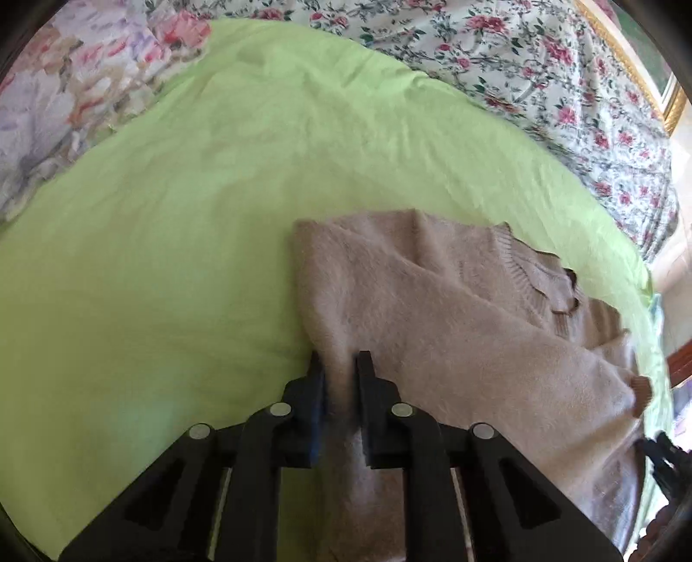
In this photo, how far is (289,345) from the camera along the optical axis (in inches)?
4.76

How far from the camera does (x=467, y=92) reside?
24.5cm

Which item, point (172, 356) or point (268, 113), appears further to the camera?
point (268, 113)

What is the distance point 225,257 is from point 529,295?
22.6 cm

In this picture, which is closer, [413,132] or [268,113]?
[268,113]

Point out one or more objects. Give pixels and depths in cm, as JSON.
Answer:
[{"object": "beige sweater", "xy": [454, 311], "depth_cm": 13.6}, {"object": "green bedsheet", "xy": [172, 259], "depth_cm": 12.3}]

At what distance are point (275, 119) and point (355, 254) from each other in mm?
161

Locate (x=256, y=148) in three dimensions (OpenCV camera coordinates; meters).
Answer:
(-0.067, -0.112, 0.182)

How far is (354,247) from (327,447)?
0.316 feet

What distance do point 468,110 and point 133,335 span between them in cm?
39.3

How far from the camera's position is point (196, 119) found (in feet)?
0.586

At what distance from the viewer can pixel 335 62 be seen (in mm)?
213

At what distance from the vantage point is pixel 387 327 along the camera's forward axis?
12.5 centimetres

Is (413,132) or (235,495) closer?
(235,495)

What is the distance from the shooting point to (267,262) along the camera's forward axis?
139 mm

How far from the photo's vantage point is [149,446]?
0.077 meters

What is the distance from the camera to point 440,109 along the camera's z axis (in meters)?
0.252

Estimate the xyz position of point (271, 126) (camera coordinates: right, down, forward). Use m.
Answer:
(-0.061, -0.143, 0.196)
